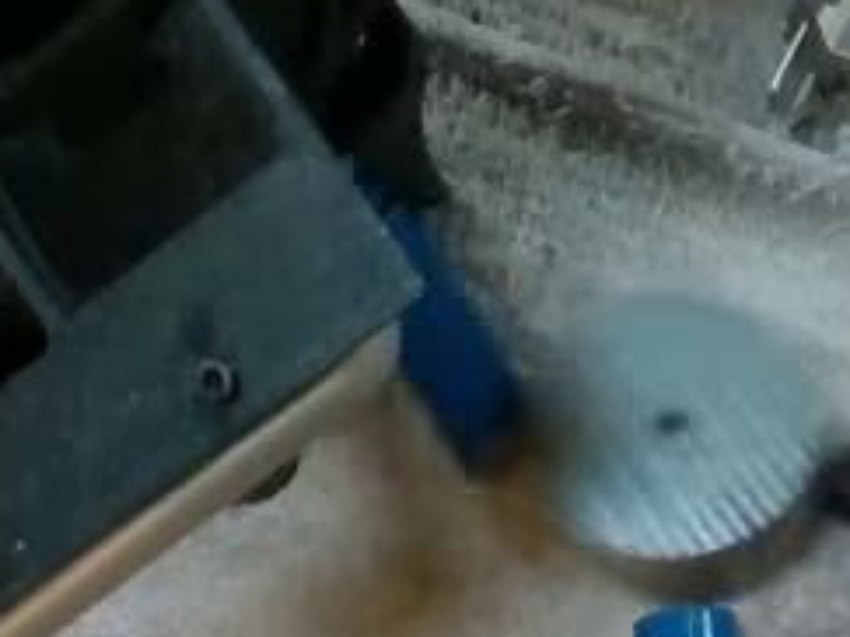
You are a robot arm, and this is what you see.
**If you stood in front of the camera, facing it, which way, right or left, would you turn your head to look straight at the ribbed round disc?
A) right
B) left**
B) left

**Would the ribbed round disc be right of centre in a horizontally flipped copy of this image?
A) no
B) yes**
A) no

